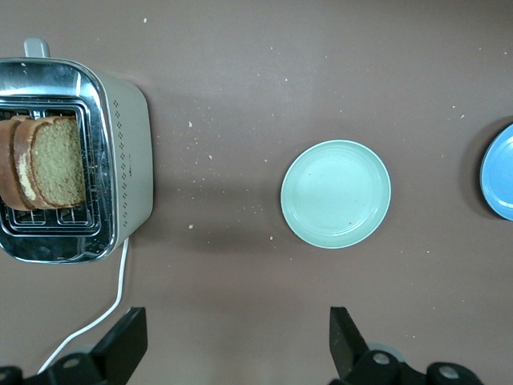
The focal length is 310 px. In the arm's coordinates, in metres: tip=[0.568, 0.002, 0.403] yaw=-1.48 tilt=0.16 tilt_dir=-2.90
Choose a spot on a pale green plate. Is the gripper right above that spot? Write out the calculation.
Pale green plate: at (335, 188)
Spot straight below the gripper: (247, 175)
Gap right in the image: about 0.159 m
Gap up in the image: about -0.026 m
Image right, in the arm's axes = (cos(yaw), sin(yaw)) = (cos(-1.48), sin(-1.48)) = (0.091, -0.996)
Image up, in the arm's axes = (-sin(yaw), cos(yaw)) = (0.996, 0.091)
Move = gap right * image right + gap up * image up = 0.159 * (0.091, -0.996) + (-0.026) * (0.996, 0.091) = (-0.011, -0.161) m
New position = tip + move = (0.568, 0.002) + (-0.011, -0.161) = (0.557, -0.159) m
Distance to move = sqrt((-0.011)^2 + (-0.161)^2) = 0.161 m
Lined up (within 0.02 m)? 0.161 >= 0.02, so no
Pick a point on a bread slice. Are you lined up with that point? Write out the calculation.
Bread slice: at (46, 142)
Spot straight below the gripper: (247, 175)
Gap right in the image: about -0.217 m
Gap up in the image: about 0.079 m
Image right, in the arm's axes = (cos(yaw), sin(yaw)) = (cos(-1.48), sin(-1.48)) = (0.091, -0.996)
Image up, in the arm's axes = (-sin(yaw), cos(yaw)) = (0.996, 0.091)
Move = gap right * image right + gap up * image up = -0.217 * (0.091, -0.996) + 0.079 * (0.996, 0.091) = (0.059, 0.223) m
New position = tip + move = (0.568, 0.002) + (0.059, 0.223) = (0.627, 0.225) m
Distance to move = sqrt(0.059^2 + 0.223^2) = 0.231 m
Lined up (within 0.02 m)? 0.231 >= 0.02, so no
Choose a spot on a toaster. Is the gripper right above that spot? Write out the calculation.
Toaster: at (42, 86)
Spot straight below the gripper: (247, 175)
Gap right in the image: about -0.227 m
Gap up in the image: about 0.140 m
Image right, in the arm's axes = (cos(yaw), sin(yaw)) = (cos(-1.48), sin(-1.48)) = (0.091, -0.996)
Image up, in the arm's axes = (-sin(yaw), cos(yaw)) = (0.996, 0.091)
Move = gap right * image right + gap up * image up = -0.227 * (0.091, -0.996) + 0.140 * (0.996, 0.091) = (0.119, 0.239) m
New position = tip + move = (0.568, 0.002) + (0.119, 0.239) = (0.687, 0.241) m
Distance to move = sqrt(0.119^2 + 0.239^2) = 0.267 m
Lined up (within 0.02 m)? 0.267 >= 0.02, so no
